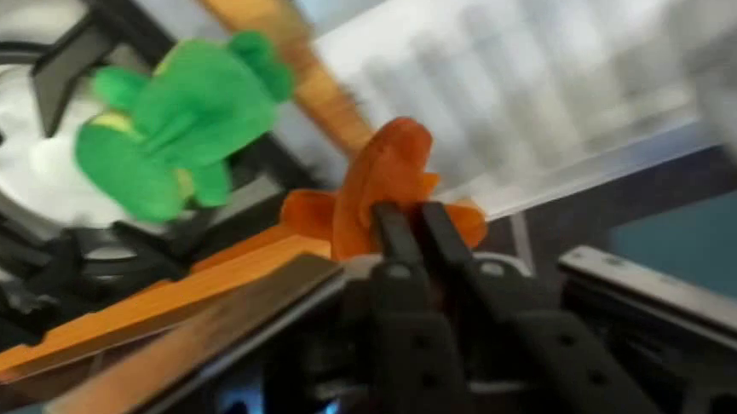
**Question:** Which is closer to where the photo was taken from, pixel (x=509, y=186) or pixel (x=399, y=376)?
**Answer:** Looking at pixel (x=509, y=186) and pixel (x=399, y=376), what sits nearer the lens is pixel (x=399, y=376).

**Question:** What's the length of the vector from pixel (x=50, y=42) to pixel (x=509, y=186)? Round it.
**Answer:** The distance from pixel (x=50, y=42) to pixel (x=509, y=186) is 0.18 m.

**Question:** Estimate depth: pixel (x=389, y=217). Round it.
**Answer:** The camera sees pixel (x=389, y=217) at a depth of 0.16 m.

**Question:** Order pixel (x=216, y=209) and pixel (x=50, y=42) by distance to the camera: which is closest?
**Answer:** Between pixel (x=216, y=209) and pixel (x=50, y=42), the one more in the foreground is pixel (x=50, y=42).

**Question:** Quick one: depth of pixel (x=438, y=32)? Round it.
**Answer:** Pixel (x=438, y=32) appears at a camera distance of 0.21 m.

**Question:** What's the distance from my viewpoint to pixel (x=607, y=288)? Round it.
**Answer:** By my estimate, pixel (x=607, y=288) is 0.12 m from the camera.

